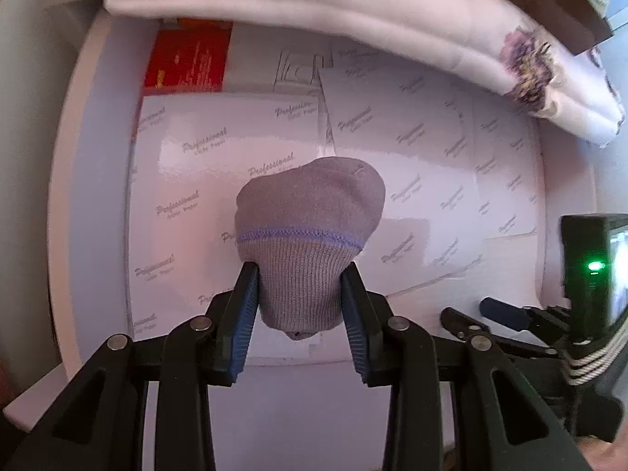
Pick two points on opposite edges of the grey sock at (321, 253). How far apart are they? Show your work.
Physical span ~ 5.8 cm
Opposite edges: (296, 168), (341, 319)
Apparent span = sqrt((341 - 296)**2 + (319 - 168)**2) = 158 px
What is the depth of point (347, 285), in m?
0.100
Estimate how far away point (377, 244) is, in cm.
22.8
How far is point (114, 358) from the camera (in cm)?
6.1
